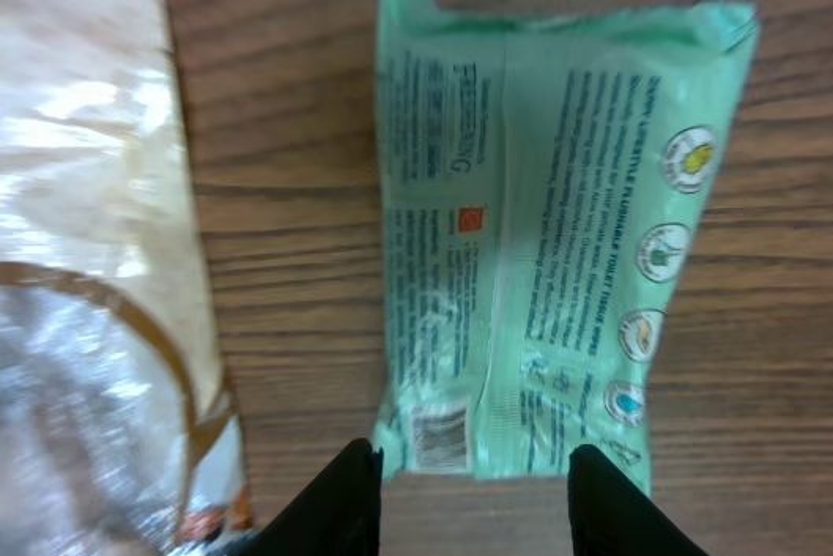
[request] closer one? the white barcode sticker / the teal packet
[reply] The teal packet
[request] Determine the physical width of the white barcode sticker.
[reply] 0.6 inches
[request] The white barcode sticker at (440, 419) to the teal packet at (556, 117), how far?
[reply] 3.0 inches
